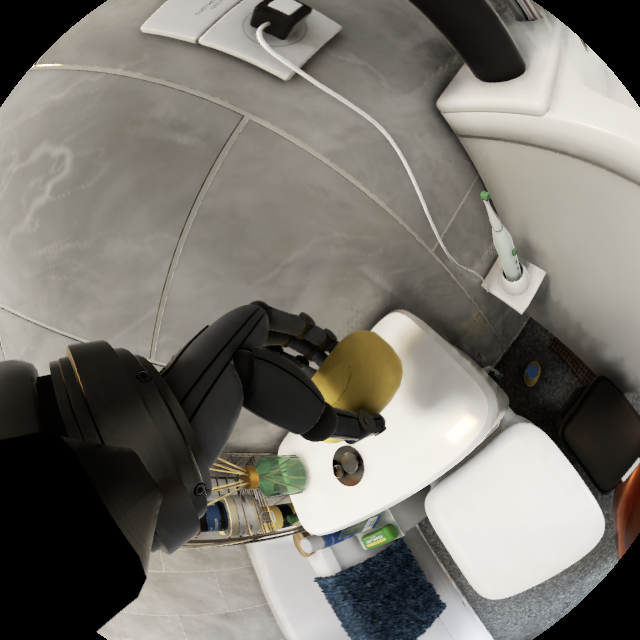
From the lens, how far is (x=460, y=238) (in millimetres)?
273

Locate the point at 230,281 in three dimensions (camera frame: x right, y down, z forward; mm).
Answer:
(-81, -35, 196)

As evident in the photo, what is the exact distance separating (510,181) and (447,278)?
17.3cm

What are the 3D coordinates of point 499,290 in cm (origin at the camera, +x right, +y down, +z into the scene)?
(31.7, -5.2, 32.1)

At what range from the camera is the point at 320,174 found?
171 mm

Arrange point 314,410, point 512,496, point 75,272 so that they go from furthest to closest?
point 512,496, point 75,272, point 314,410

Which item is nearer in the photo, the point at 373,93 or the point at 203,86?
the point at 203,86

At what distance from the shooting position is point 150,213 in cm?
13.4

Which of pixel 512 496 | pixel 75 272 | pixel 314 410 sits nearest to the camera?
pixel 314 410

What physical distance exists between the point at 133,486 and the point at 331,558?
2.868 ft

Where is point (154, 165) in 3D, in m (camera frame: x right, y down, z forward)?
(-0.125, -0.116, 0.115)

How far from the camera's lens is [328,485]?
260 mm

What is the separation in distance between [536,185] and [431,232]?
0.153m

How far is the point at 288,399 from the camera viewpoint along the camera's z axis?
0.256 ft

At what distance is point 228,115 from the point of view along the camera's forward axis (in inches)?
4.55

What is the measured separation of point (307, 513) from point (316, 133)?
1.531 feet

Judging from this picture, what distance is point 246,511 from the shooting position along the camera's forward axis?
0.917ft

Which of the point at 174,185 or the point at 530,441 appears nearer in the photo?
the point at 174,185

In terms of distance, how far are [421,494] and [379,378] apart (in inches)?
35.17

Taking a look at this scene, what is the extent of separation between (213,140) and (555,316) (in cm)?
74.5

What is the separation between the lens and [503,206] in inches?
9.41

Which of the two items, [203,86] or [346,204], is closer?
[203,86]

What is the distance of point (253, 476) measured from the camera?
0.258 meters
